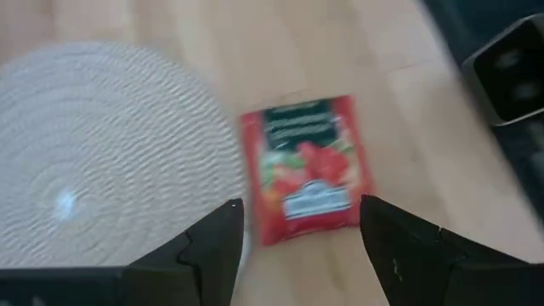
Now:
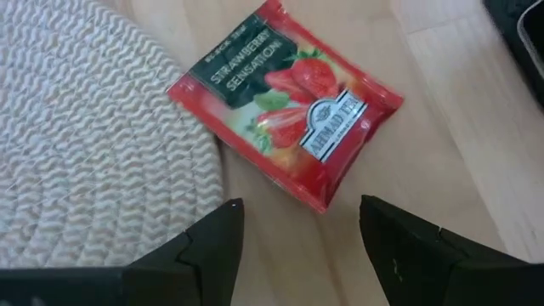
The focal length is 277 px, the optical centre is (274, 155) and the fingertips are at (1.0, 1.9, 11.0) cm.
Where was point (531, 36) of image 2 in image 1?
[479, 77]
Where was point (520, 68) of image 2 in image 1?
[473, 100]
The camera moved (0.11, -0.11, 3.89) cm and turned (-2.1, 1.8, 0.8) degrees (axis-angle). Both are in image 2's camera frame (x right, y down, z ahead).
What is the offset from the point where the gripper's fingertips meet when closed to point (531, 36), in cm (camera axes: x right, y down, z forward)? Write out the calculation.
Match in image 1: (479, 77)
Lens distortion: small
With the camera's turn undone = (479, 77) rotated by (2.1, -1.8, -0.8) degrees = (467, 65)
Disparity in x = 467 − 531 = -64 px
Pixels from centre = 467 − 274 = 193 px
Depth = (focal length × move right − pixels from centre × move ahead) ÷ disparity = (277 × 0.11 − 193 × 3.89) ÷ (-64) = (30.47 − 750.77) ÷ (-64) = -720.3 ÷ (-64) = 11.3 cm
Right of the camera = (x − centre x) × depth ÷ focal length = (531 − 274) × 11.3 ÷ 277 = 10.5 cm
Down from the camera = (y − centre y) × depth ÷ focal length = (36 − 155) × 11.3 ÷ 277 = -4.9 cm
Offset = (right, down, depth) − fingertips = (10.5, -4.9, 11.3) − (1.0, 1.9, 11.0) = (9.5, -6.8, 0.3) cm
Between the fingers? no
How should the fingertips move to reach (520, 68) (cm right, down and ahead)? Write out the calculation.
Match in image 1: (473, 100)
Lens distortion: small
With the camera's turn undone = (473, 100) rotated by (2.1, -1.8, -0.8) degrees = (461, 88)
Disparity in x = 461 − 520 = -59 px
Pixels from centre = 461 − 274 = 187 px
Depth = (focal length × move right − pixels from centre × move ahead) ÷ disparity = (277 × 0.11 − 187 × 3.89) ÷ (-59) = (30.47 − 727.43) ÷ (-59) = -696.96 ÷ (-59) = 11.8 cm
Right of the camera ≈ 10.7 cm
Down from the camera ≈ -3.8 cm
Offset = (right, down, depth) − fingertips = (10.7, -3.8, 11.8) − (1.0, 1.9, 11.0) = (9.7, -5.7, 0.8) cm
Between the fingers? no
